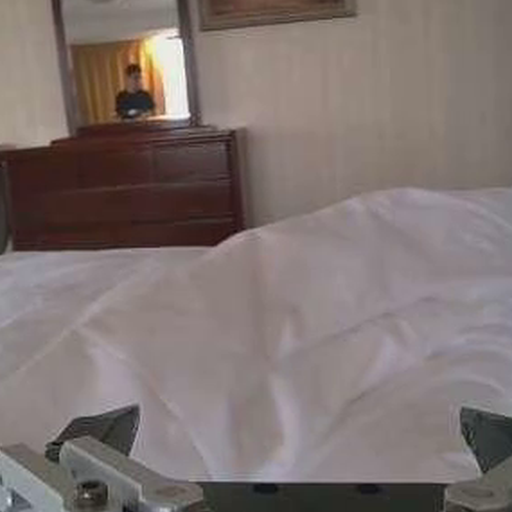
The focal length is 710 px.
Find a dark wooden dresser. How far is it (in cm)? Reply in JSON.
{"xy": [108, 187], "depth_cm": 327.6}
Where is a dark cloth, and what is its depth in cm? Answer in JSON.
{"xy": [137, 103], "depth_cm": 361.5}
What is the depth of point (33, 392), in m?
0.396
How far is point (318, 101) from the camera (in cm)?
357.9
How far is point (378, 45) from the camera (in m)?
3.502
